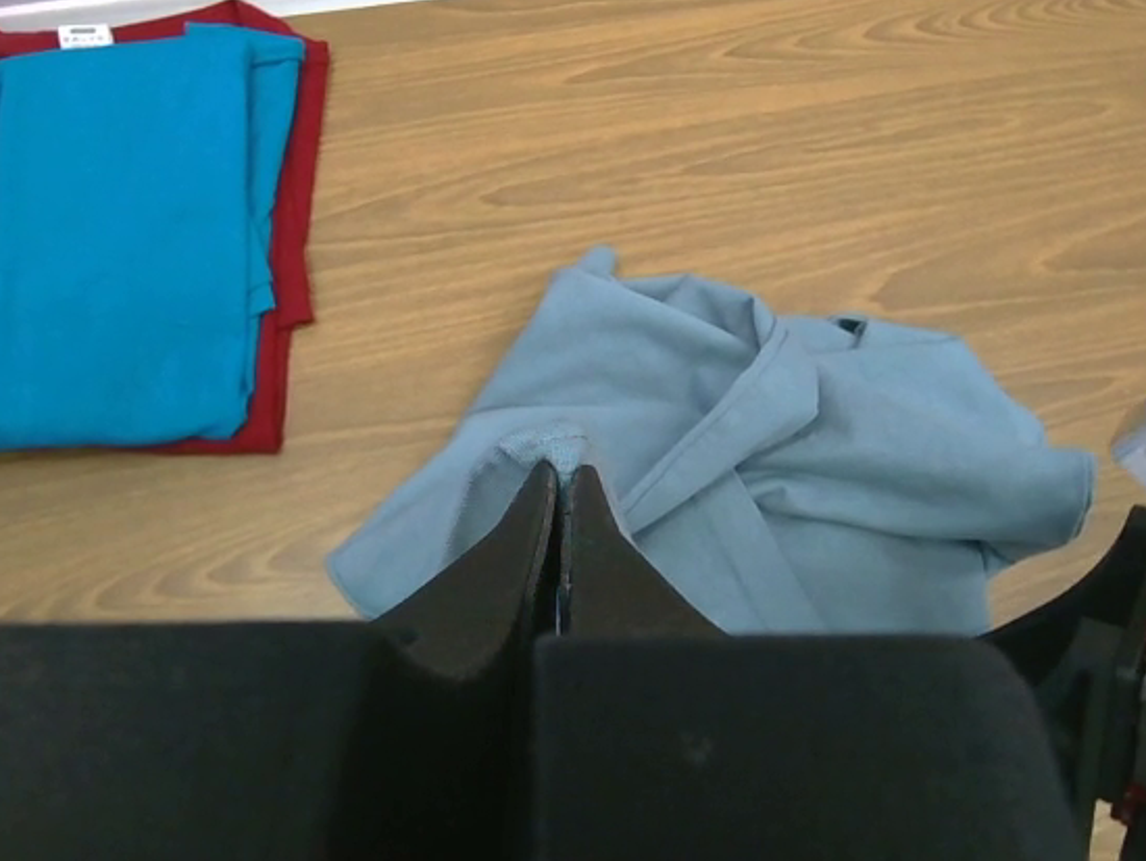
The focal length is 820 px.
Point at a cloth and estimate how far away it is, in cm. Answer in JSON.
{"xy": [817, 474], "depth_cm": 36.3}
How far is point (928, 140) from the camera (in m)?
0.482
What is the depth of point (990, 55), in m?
0.506
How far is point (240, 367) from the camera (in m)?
0.387
